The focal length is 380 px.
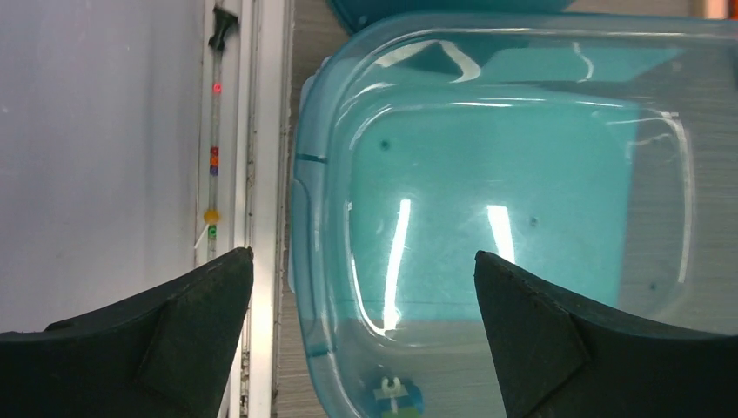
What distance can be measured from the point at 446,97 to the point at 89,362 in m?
0.267

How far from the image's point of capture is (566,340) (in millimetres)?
80

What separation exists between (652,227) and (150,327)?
1.652 feet

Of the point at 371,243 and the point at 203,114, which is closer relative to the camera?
the point at 371,243

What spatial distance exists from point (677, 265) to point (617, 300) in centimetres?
18.0

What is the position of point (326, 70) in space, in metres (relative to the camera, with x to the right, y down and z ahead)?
(-0.021, -0.070, 0.186)

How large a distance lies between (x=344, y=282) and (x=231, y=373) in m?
0.181

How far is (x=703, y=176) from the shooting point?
430 mm

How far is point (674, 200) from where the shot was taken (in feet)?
1.396

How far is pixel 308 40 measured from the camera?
1.141ft

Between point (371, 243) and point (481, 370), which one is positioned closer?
point (371, 243)

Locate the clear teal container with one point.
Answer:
(522, 173)

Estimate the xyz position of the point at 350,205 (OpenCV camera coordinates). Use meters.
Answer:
(-0.013, -0.005, 0.276)

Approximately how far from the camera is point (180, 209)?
0.333 m

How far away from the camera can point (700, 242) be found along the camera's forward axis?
17.12 inches

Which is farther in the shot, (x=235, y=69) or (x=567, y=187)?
(x=235, y=69)

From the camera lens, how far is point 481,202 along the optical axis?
0.293 m

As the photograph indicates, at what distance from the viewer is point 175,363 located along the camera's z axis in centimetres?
9.0
